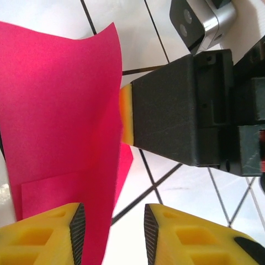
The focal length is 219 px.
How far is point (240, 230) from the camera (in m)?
0.275
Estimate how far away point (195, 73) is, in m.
0.115
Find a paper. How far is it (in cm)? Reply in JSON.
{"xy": [57, 110], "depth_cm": 14.0}
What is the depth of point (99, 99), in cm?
15.8
